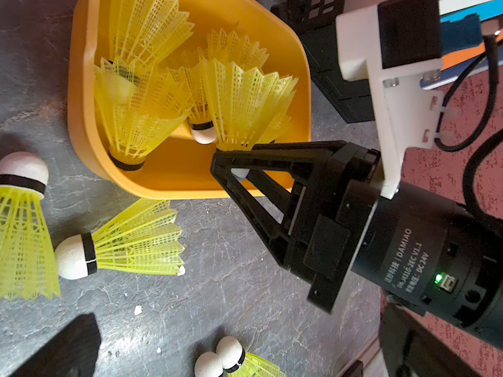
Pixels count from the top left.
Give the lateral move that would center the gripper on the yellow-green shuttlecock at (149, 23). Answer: 2.5 inches to the left
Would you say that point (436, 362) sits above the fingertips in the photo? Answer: no
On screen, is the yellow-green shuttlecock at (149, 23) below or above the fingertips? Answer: above
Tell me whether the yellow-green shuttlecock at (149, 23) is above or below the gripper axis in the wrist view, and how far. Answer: 2.9 inches up
